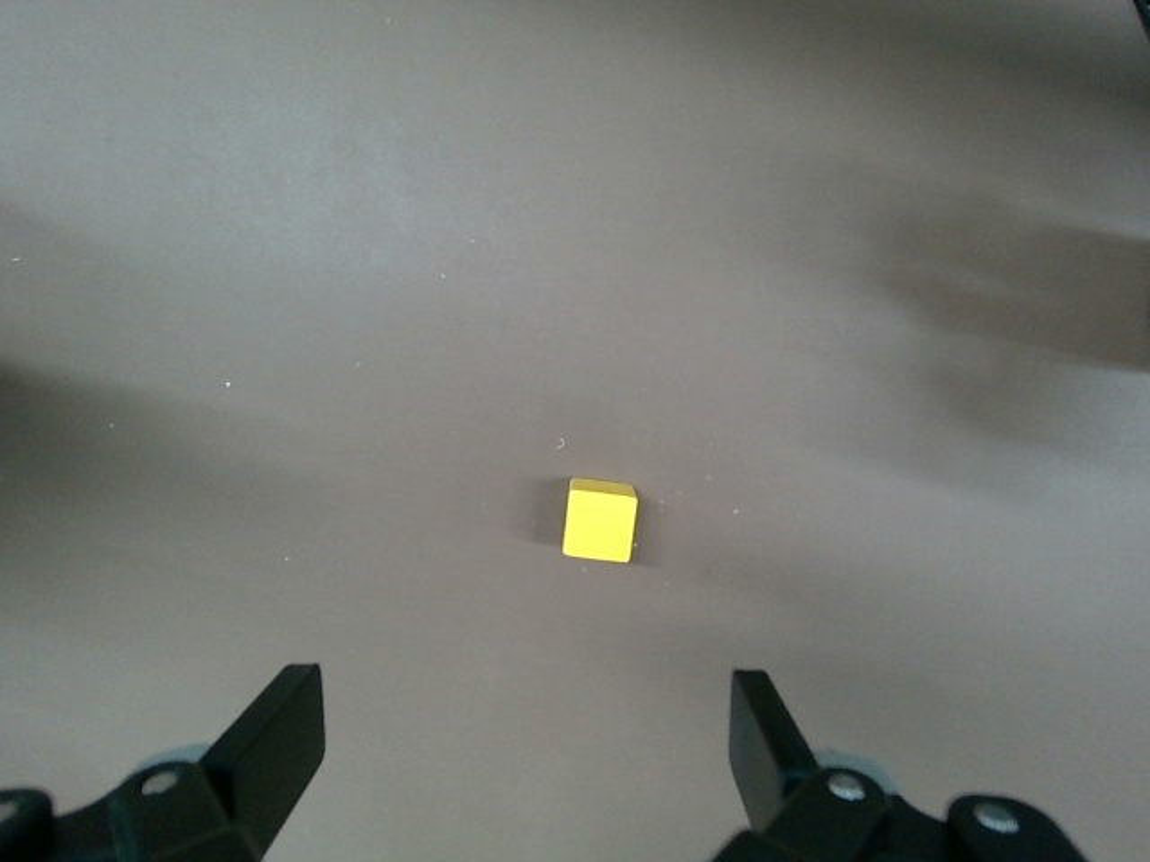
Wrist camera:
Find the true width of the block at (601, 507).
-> 5 centimeters
